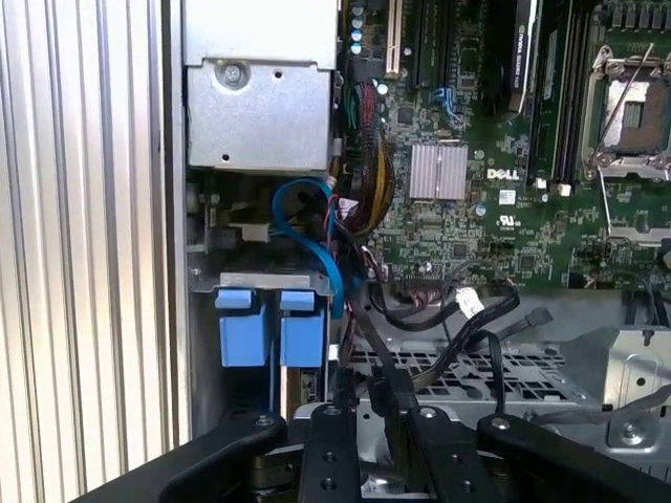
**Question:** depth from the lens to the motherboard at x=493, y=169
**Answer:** 32.9 cm

